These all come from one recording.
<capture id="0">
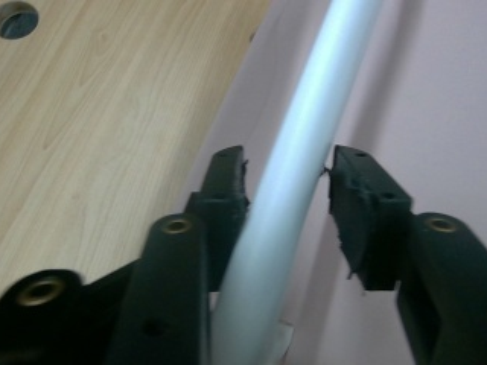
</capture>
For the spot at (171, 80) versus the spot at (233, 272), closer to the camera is the spot at (233, 272).
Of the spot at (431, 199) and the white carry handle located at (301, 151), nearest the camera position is the white carry handle located at (301, 151).
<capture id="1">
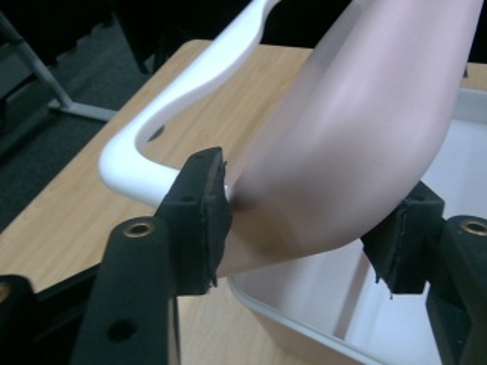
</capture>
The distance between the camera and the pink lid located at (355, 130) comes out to 7.0cm.
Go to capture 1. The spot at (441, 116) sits 7.3cm from the camera.
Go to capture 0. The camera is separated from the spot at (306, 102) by 10.2cm.
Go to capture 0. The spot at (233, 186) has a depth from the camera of 9.2cm.
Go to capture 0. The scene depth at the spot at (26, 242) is 31.3cm.
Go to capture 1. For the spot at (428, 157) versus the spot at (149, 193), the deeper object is the spot at (149, 193).
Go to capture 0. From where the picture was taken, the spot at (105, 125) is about 34.3cm away.
